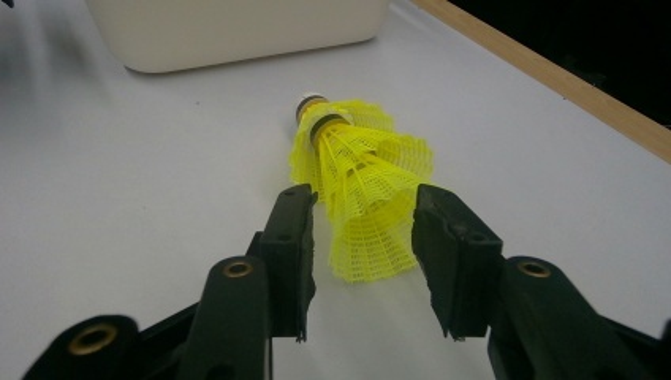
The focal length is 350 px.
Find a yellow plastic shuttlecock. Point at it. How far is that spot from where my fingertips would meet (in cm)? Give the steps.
Where the fingertips would meet: pixel (362, 209), depth ≈ 11.2 cm
Yellow plastic shuttlecock: pixel (364, 163), depth ≈ 17.0 cm
Forward = object depth - fingertip depth = 17.0 - 11.2 = 5.8 cm
Right of the fingertips ≈ 0.6 cm
Down from the fingertips ≈ -1.9 cm
Straight-line distance = √(forward² + right² + down²) = √(5.8² + 0.6² + (-1.9)²) = 6.1 cm
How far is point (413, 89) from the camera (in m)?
0.295
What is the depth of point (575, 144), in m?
0.270
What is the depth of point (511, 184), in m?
0.234
